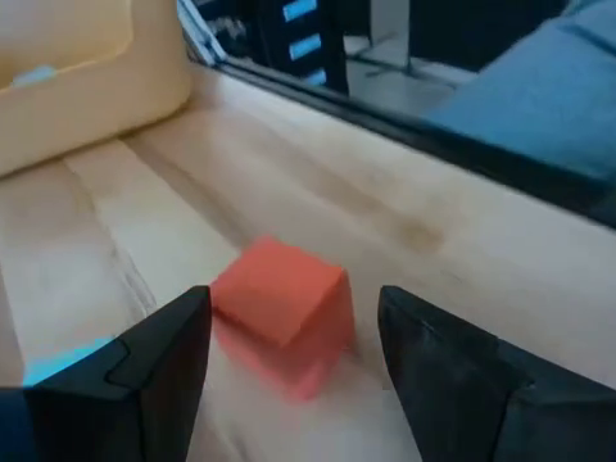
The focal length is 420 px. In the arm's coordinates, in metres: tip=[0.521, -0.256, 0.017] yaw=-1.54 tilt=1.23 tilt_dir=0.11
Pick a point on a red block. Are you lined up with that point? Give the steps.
Red block: pixel (281, 308)
Going straight down, the gripper lands at: (300, 307)
Gap right in the picture ≈ -0.004 m
Gap up in the picture ≈ -0.004 m
Picture right, in the arm's axes = (cos(yaw), sin(yaw)) = (cos(-1.54), sin(-1.54)) = (0.031, -1.000)
Picture up, in the arm's axes = (-sin(yaw), cos(yaw)) = (1.000, 0.031)
Move = gap right × picture right + gap up × picture up = -0.004 × (0.031, -1.000) + (-0.004) × (1.000, 0.031) = (-0.004, 0.004) m
Goal = tip + move = (0.521, -0.256) + (-0.004, 0.004) = (0.517, -0.252) m
Length of the move = √((-0.004)² + 0.004²) = 0.006 m
Lined up (within 0.02 m)? 0.006 < 0.02, so yes
